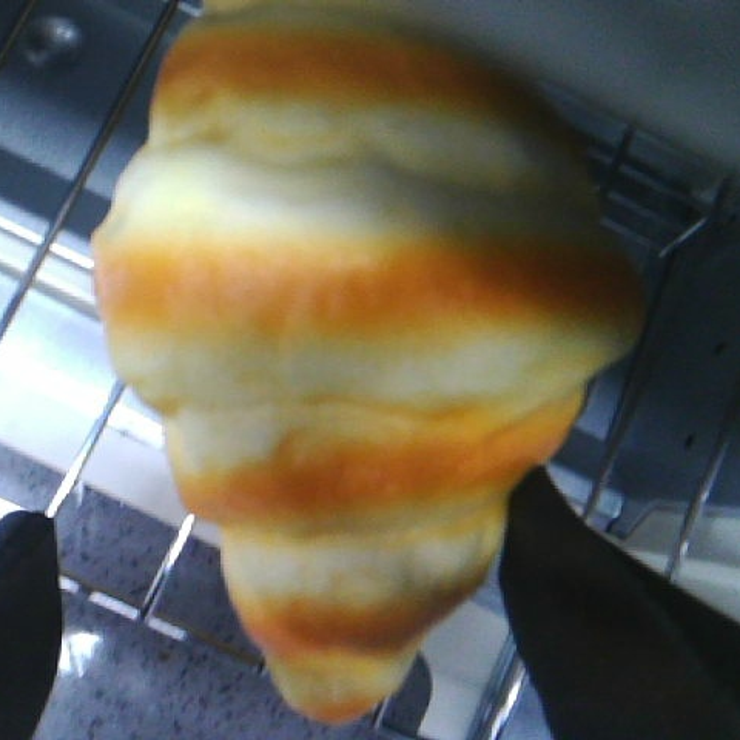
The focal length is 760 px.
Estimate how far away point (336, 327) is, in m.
0.093
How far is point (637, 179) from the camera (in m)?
0.205
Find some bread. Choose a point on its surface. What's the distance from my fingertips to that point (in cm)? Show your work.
Where the fingertips would meet: at (281, 560), depth ~ 11.7 cm
Bread: at (367, 293), depth ~ 9.1 cm
Ahead = object depth - fingertip depth = 9.1 - 11.7 = -2.6 cm
Right of the fingertips ~ 1.0 cm
Down from the fingertips ~ -3.9 cm
Total distance = sqrt(ahead**2 + right**2 + down**2) = sqrt((-2.6)**2 + 1.0**2 + (-3.9)**2) = 4.8 cm
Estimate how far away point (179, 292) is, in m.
0.100
